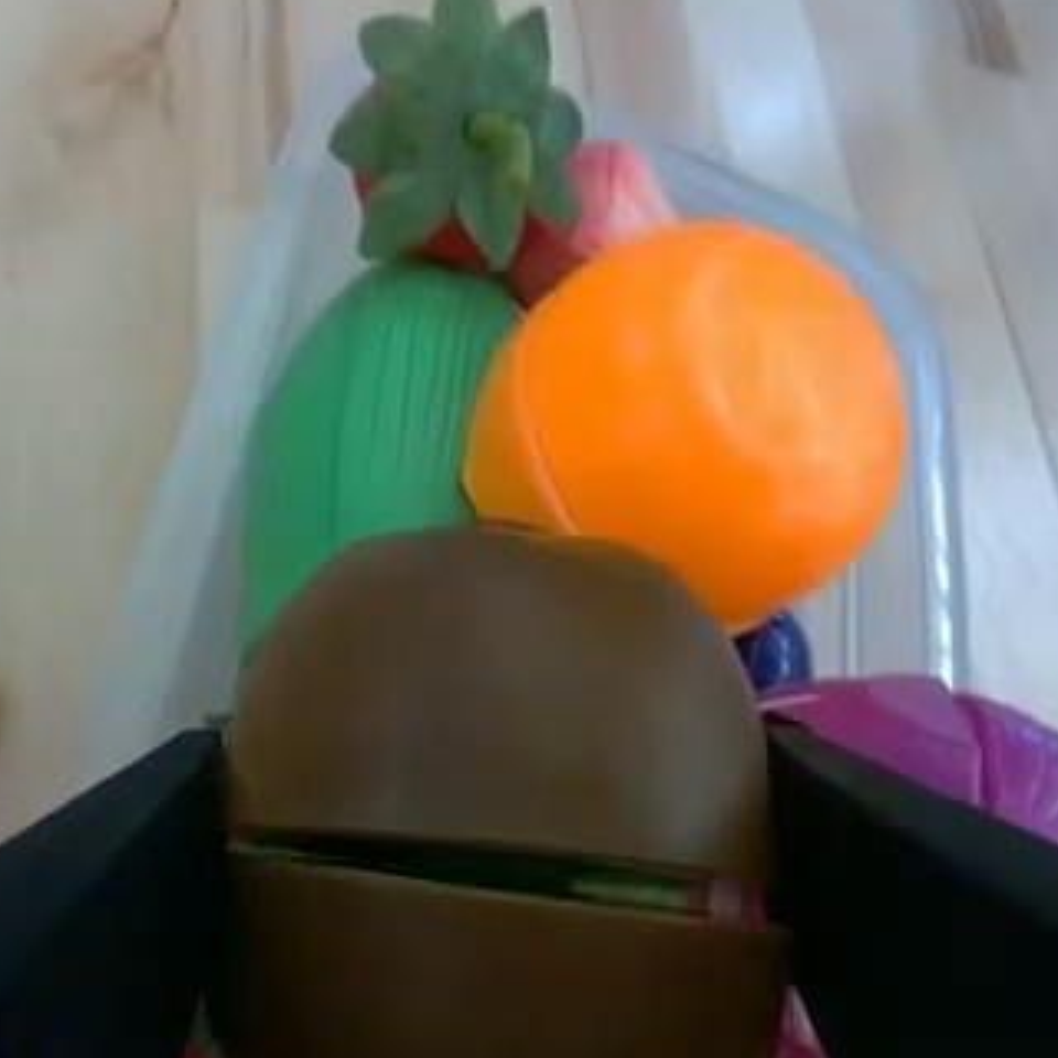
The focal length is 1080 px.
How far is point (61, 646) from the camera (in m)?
0.170
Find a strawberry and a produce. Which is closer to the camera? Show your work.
Strawberry: pixel (461, 130), depth ≈ 15.1 cm
Produce: pixel (689, 421), depth ≈ 11.9 cm
Compare the depths: 11.9 < 15.1
Closer: produce
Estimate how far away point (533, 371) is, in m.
0.130
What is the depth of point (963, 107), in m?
0.322
